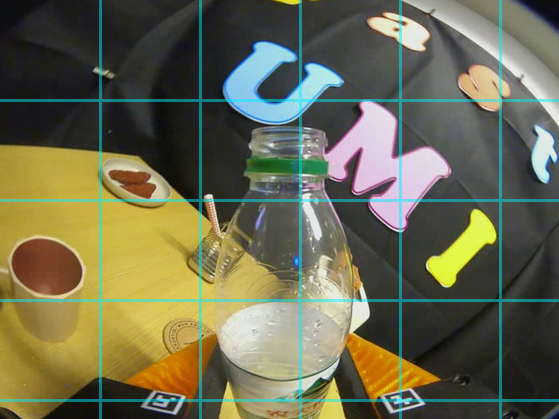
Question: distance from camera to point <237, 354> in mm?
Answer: Close to 90 mm.

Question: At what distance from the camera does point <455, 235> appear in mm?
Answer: Roughly 649 mm from the viewpoint.

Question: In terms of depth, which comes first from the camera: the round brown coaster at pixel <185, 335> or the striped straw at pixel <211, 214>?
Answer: It looks like the round brown coaster is nearer.

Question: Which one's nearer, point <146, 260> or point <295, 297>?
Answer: Looks like point <295, 297>.

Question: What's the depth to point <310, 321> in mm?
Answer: Point <310, 321> sits about 88 mm away.

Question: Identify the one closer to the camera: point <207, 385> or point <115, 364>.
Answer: That's point <207, 385>.

